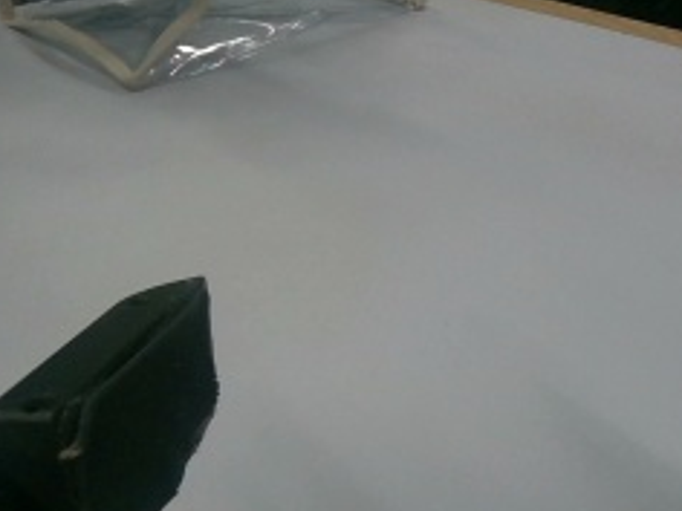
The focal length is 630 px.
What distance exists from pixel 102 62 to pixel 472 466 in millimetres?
335

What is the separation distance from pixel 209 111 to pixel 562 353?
247 millimetres

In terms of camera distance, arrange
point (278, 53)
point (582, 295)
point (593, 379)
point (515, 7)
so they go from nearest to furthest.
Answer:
point (593, 379) < point (582, 295) < point (278, 53) < point (515, 7)

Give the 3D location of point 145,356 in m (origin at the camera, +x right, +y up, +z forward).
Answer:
(-0.021, -0.011, 0.072)

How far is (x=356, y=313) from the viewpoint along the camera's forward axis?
0.219 m

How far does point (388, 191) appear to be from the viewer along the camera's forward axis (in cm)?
28.1

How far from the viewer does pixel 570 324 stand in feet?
0.669

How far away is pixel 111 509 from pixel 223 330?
0.153m

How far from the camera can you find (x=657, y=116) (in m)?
0.320

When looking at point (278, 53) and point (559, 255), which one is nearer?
point (559, 255)

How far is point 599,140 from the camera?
0.306 m

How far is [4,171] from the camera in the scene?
32.3 cm

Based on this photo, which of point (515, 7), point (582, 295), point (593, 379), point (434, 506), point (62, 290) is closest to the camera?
point (434, 506)

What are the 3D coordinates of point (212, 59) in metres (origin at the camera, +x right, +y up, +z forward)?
(-0.080, 0.125, 0.416)

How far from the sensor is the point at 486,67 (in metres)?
0.389

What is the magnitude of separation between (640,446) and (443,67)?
0.286 meters

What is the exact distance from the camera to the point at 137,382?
71 millimetres

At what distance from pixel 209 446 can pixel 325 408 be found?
3.4 centimetres

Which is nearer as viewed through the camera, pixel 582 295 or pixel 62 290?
pixel 582 295

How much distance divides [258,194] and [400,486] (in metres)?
0.161

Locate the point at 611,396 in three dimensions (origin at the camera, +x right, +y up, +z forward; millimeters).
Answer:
(81, -42, 179)

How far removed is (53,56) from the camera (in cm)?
44.1
